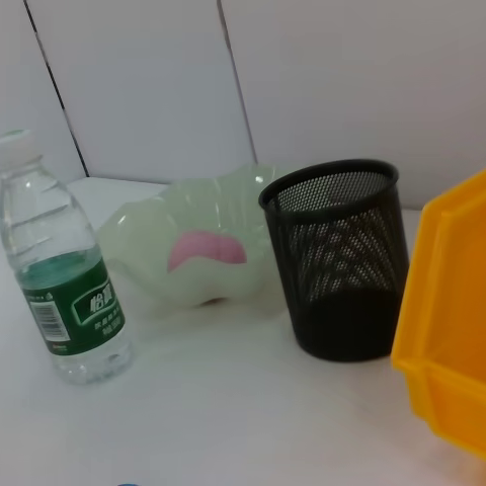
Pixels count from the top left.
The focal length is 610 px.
the bottle - width: 6 cm
estimated depth of the bottle: 40 cm
the bottle real-world length: 18 cm
